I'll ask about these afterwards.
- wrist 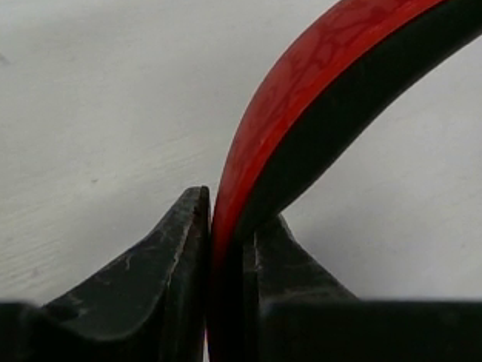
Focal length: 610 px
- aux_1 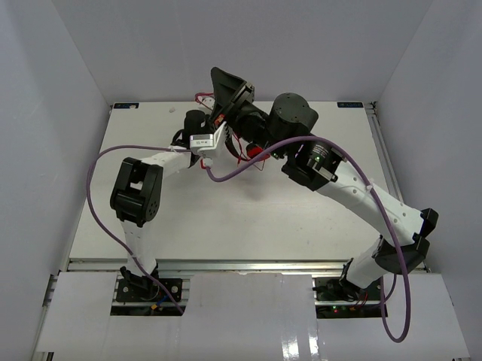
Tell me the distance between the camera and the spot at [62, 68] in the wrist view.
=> 25.7 centimetres
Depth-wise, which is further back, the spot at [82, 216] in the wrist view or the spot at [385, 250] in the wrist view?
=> the spot at [385, 250] in the wrist view
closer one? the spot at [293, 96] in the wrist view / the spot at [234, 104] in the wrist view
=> the spot at [293, 96] in the wrist view
